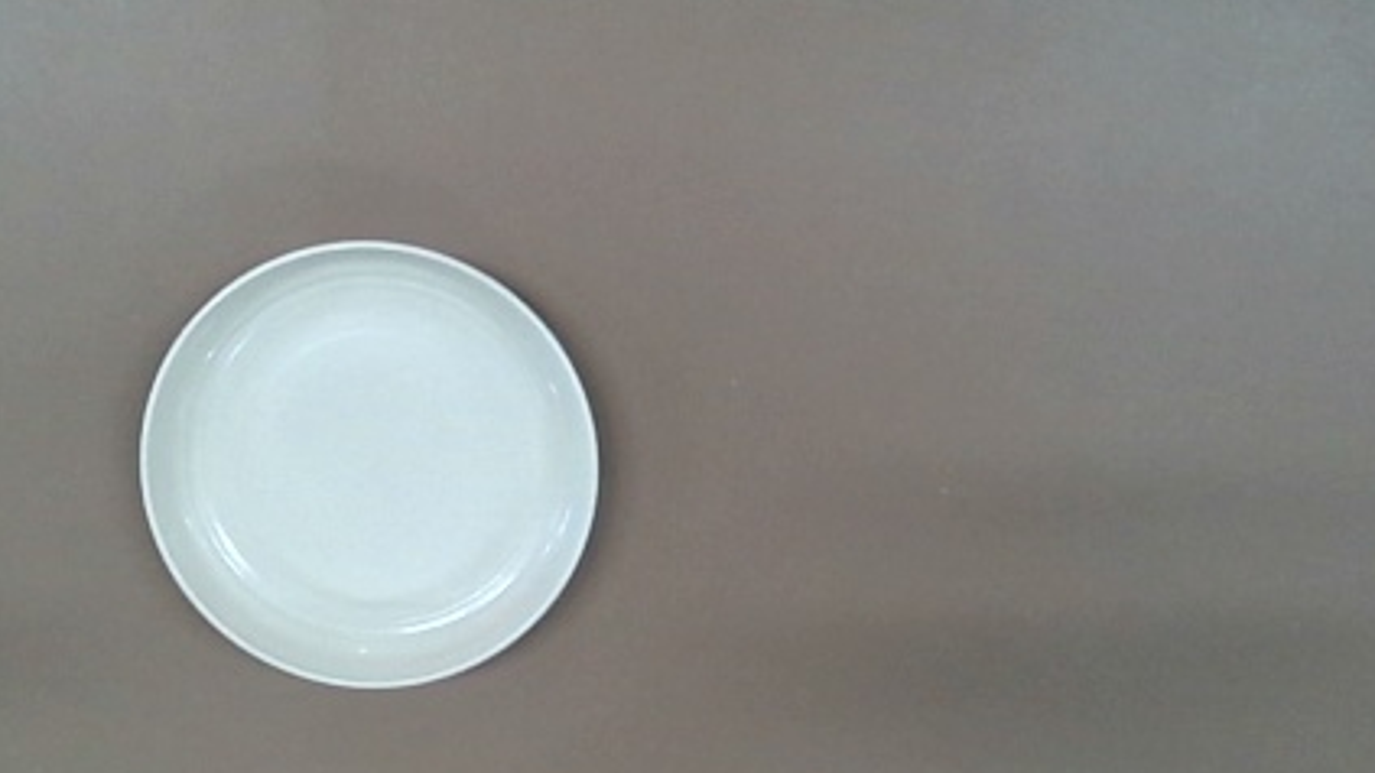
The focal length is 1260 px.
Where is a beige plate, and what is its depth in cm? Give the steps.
Pixel: (368, 462)
Endpoints: (141, 464), (599, 464)
Size in pixels = 599 - 141 = 458 px
True size: about 19.9 cm
Distance from the camera = focal length * true size / size in pixels = 1260 * 19.9 / 458 = 54.7 cm
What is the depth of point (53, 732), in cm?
59.0
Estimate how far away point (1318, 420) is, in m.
0.56
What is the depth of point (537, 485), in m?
0.56
